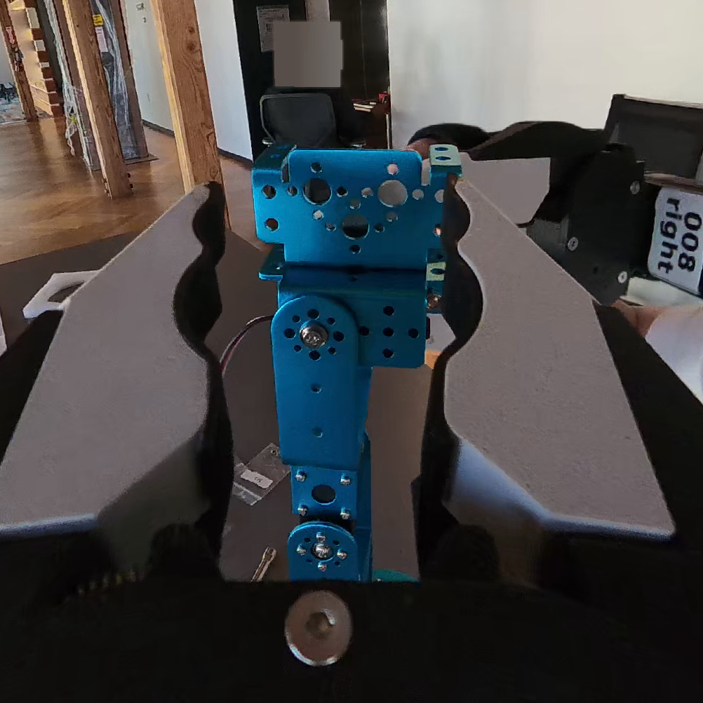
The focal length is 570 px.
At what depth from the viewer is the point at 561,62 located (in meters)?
2.444

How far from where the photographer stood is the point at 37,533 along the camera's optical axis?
66 mm

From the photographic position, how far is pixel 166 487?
73mm

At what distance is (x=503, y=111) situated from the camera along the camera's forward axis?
282.4 centimetres

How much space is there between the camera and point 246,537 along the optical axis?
0.470 meters

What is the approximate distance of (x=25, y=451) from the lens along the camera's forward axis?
7.3cm

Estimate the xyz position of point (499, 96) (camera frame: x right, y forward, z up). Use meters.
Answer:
(0.792, 2.803, 1.371)

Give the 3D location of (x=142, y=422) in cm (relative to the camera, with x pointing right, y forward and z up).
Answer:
(-2.7, 7.6, -0.8)

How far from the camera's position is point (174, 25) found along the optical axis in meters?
2.495

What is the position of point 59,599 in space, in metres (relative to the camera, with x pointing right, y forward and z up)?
(-0.029, 0.062, -0.023)

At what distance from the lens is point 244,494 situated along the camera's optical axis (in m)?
0.505

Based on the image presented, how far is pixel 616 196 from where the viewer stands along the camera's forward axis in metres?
0.232

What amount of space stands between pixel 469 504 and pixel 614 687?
0.082 feet
